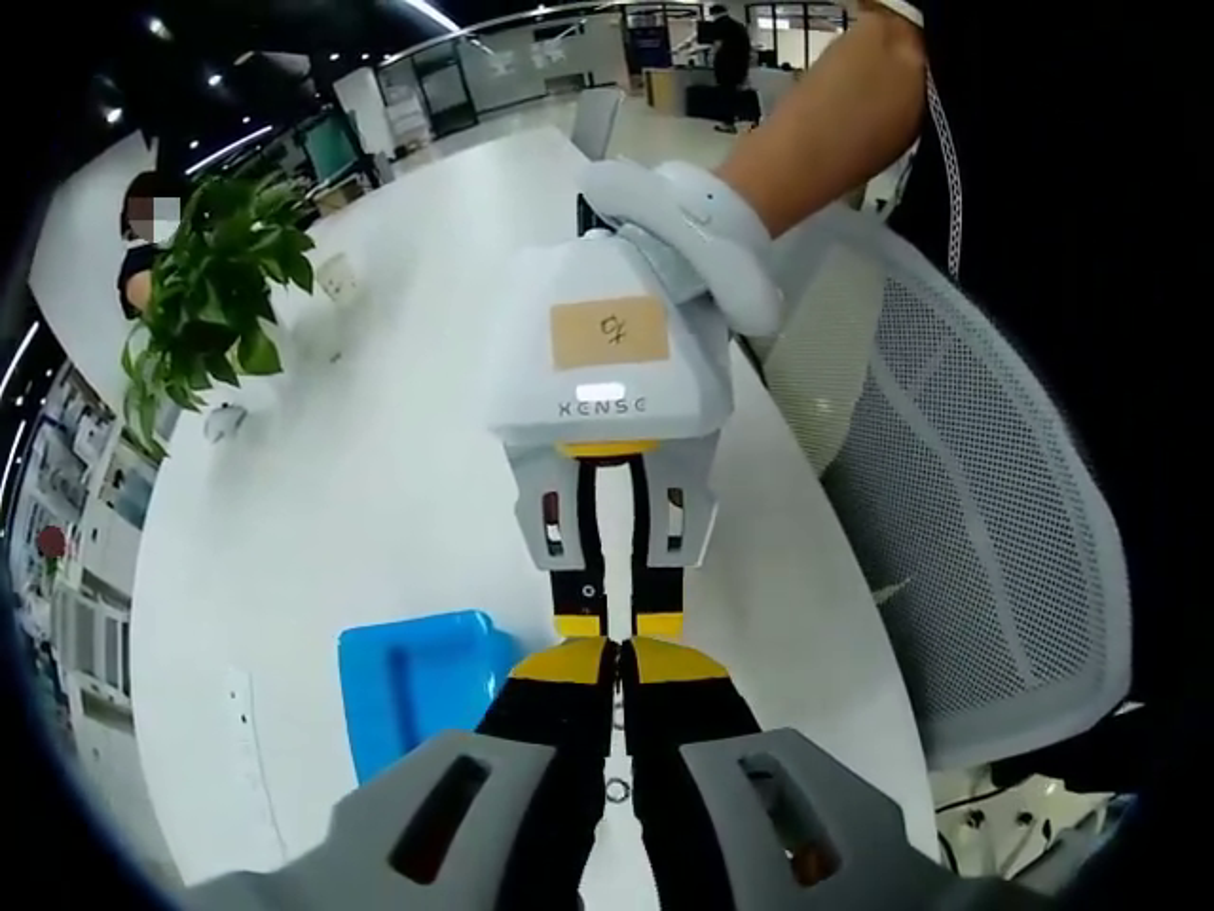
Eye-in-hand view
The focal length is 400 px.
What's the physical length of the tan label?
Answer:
roughly 2.5 cm
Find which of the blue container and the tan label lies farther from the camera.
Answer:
the blue container
